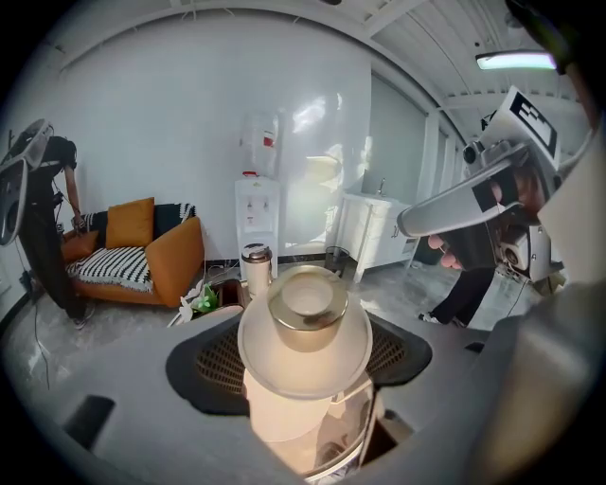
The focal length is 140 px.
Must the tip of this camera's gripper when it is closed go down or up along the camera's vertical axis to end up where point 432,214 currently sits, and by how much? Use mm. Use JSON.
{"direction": "up", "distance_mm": 75}

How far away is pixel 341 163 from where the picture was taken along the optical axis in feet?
4.405

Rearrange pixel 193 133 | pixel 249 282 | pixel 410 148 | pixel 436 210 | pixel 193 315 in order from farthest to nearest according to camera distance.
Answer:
pixel 410 148 → pixel 193 133 → pixel 249 282 → pixel 193 315 → pixel 436 210

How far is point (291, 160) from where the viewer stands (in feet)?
3.875

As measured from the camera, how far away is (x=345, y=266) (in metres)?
1.587

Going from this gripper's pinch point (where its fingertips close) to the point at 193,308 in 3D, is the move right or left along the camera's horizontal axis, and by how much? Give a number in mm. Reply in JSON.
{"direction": "left", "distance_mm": 258}

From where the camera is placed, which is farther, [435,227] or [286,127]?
[286,127]

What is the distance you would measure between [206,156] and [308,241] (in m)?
1.252

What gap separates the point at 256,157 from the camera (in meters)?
0.875

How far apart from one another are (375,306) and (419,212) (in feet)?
4.061

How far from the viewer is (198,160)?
3.047 feet

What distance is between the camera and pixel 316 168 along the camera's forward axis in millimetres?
1285

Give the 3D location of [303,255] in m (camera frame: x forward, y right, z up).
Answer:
(1.610, -0.001, -0.157)

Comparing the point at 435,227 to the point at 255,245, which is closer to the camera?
the point at 435,227

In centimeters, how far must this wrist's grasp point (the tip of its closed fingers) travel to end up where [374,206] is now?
121.0

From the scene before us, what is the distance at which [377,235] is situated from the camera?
1.210 meters

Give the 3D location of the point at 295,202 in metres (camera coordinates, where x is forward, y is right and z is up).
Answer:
(1.349, -0.074, 0.378)

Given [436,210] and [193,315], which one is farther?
[193,315]

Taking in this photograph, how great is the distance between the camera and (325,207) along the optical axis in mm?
1474

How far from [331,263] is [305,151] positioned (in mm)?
1107

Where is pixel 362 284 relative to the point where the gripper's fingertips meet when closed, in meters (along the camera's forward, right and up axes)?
(1.228, 0.575, -0.378)

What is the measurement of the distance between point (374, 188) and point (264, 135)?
1469 mm

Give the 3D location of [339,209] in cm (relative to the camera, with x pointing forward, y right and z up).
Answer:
(154.0, 39.7, 35.1)

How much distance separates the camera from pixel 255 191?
90.1cm

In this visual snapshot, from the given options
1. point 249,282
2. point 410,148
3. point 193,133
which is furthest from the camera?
point 410,148

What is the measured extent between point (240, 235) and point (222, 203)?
41.1 cm

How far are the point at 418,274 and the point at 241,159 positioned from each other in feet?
7.425
